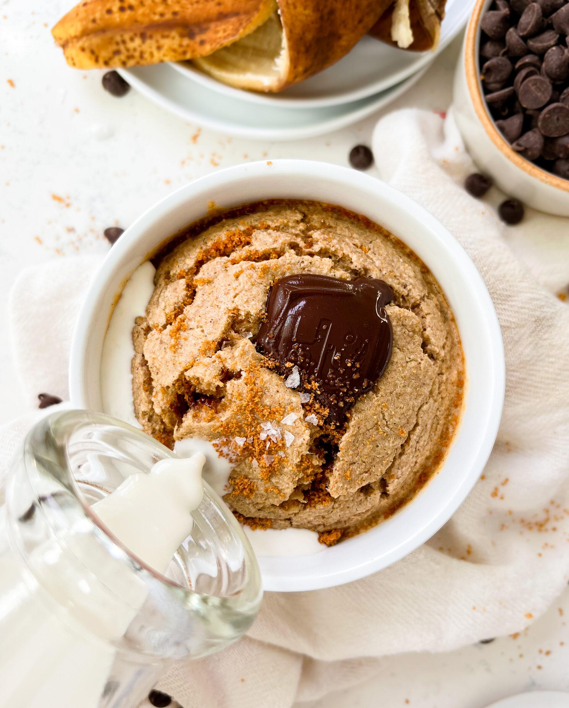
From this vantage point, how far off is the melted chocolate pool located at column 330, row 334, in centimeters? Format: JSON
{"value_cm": 26.3}
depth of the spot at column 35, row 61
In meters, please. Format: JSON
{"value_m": 0.351}
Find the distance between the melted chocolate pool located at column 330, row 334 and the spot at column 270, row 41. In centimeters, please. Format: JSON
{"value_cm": 12.4}
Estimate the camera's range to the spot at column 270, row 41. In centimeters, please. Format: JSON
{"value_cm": 32.9}
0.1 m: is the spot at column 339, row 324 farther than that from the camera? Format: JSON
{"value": true}
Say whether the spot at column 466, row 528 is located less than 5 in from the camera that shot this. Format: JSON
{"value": false}
